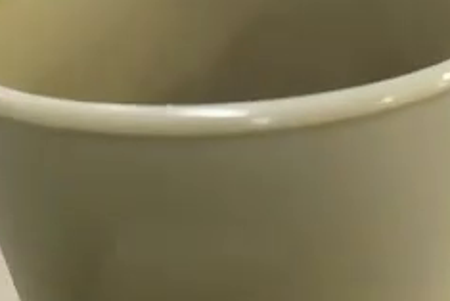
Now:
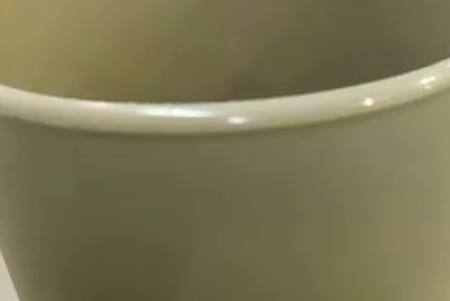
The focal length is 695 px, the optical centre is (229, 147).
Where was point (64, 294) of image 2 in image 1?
on the gripper
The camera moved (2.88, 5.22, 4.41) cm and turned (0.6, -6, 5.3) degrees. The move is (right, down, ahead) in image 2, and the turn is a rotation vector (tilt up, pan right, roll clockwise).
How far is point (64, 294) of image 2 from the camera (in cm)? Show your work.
In image 1: it moves with the camera, so can't triangulate
Depth ≈ 7.8 cm
